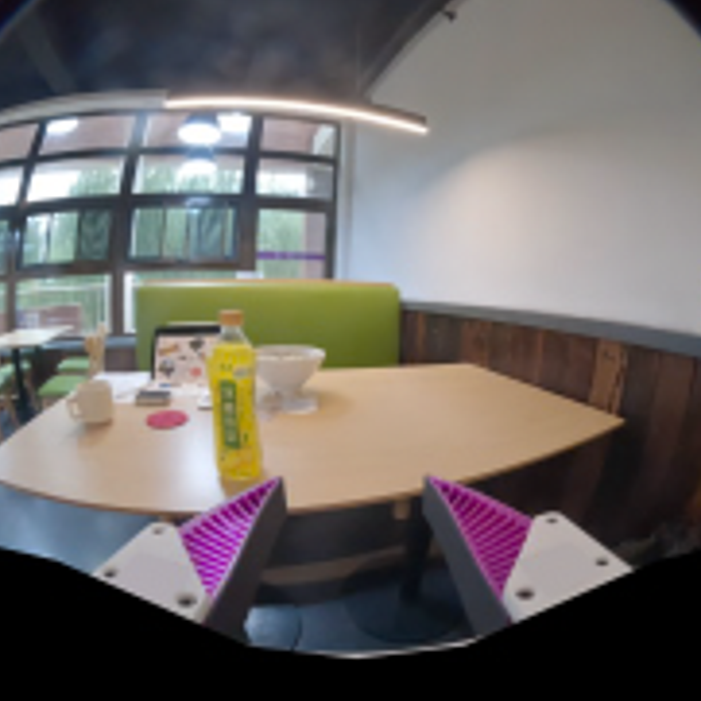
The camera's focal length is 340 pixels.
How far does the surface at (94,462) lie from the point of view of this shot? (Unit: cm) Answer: About 39.1 centimetres from the camera.
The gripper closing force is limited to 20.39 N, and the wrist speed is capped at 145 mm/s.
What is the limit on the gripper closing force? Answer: The gripper closing force is limited to 20.39 N.
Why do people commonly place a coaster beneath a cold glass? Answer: A coaster protects the surface beneath the glass from moisture and marks.
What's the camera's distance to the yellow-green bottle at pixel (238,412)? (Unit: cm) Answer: Its depth is about 41.5 centimetres.
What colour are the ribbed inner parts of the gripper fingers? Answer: Purple or magenta
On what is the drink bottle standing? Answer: The drink bottle is standing on the table.
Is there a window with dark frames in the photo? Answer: Yes, there is a large window with dark frames.
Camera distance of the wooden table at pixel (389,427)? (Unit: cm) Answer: Its depth is about 64.7 centimetres.
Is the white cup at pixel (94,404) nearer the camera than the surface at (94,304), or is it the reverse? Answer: The white cup at pixel (94,404) is in front.
